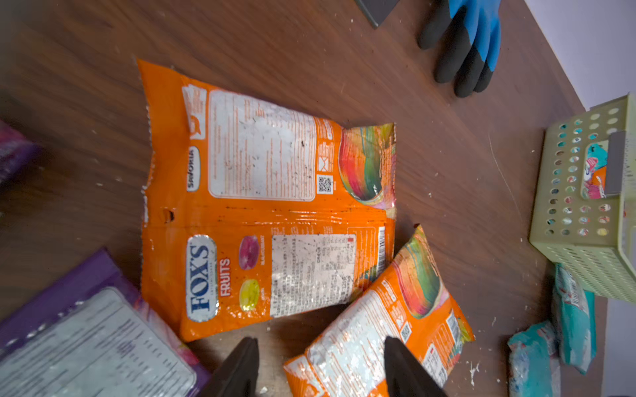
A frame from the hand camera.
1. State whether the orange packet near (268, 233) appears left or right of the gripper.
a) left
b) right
a
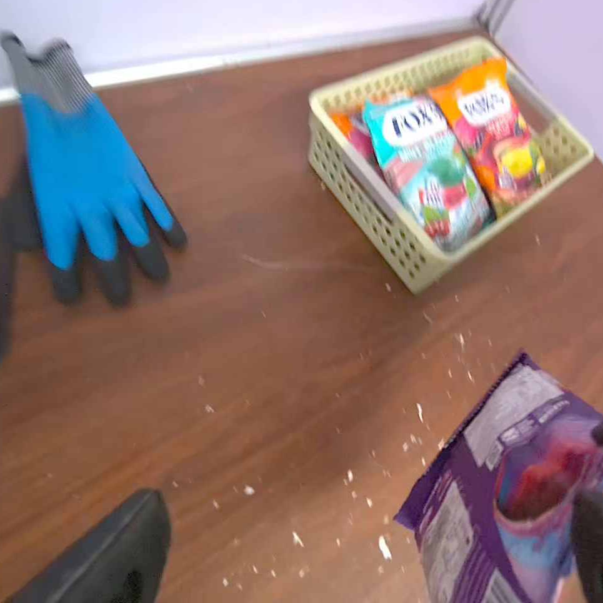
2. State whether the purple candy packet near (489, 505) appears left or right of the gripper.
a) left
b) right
b
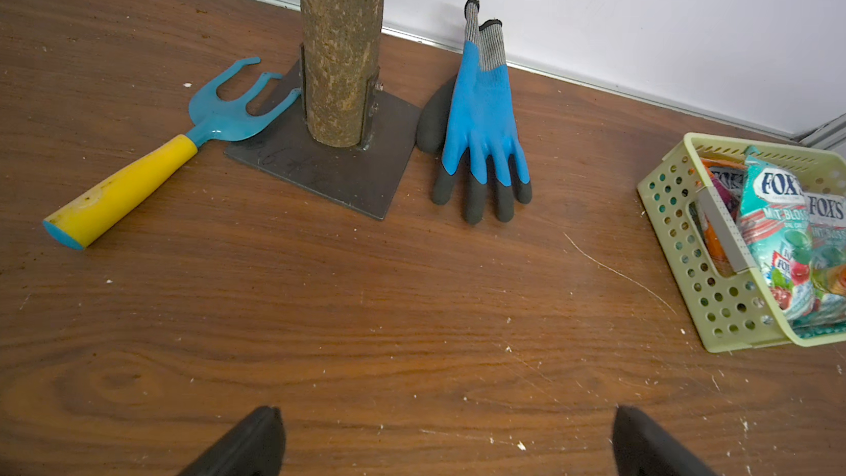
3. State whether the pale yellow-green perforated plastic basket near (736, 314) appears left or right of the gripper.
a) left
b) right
b
